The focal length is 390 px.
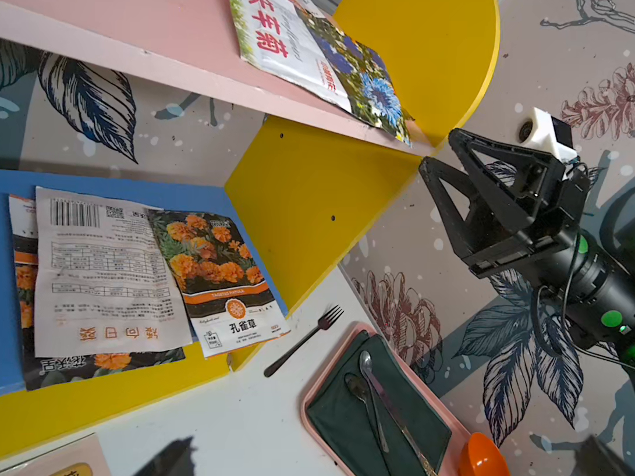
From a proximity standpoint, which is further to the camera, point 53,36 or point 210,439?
point 210,439

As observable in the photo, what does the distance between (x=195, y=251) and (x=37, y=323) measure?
0.163 meters

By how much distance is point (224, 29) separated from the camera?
0.231m

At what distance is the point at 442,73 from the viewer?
356 millimetres

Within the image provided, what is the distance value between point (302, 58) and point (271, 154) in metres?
0.273

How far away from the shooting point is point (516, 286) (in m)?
0.695

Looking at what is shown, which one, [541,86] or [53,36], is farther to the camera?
[541,86]

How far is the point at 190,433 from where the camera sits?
50.2 cm

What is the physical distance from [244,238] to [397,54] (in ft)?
0.968

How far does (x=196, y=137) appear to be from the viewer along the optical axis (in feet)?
2.346

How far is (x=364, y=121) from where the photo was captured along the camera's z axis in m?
0.276

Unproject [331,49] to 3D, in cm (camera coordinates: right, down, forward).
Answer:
(1.3, -13.4, 29.7)

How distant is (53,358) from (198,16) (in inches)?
10.28

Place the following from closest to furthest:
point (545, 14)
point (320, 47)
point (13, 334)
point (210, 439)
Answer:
point (320, 47)
point (13, 334)
point (210, 439)
point (545, 14)

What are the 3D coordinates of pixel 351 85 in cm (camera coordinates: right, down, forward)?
(2.7, -10.2, 27.7)

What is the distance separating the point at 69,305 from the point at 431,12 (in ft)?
1.310

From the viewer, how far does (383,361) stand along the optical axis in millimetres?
753

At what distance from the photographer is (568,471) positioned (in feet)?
2.132

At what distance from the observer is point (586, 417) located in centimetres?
62.4

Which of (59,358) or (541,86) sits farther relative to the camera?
(541,86)

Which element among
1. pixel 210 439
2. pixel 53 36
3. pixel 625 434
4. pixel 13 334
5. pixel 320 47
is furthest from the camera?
pixel 625 434

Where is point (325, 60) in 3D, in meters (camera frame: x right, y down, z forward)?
(0.008, -0.116, 0.274)

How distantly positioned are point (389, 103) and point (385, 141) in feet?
0.089
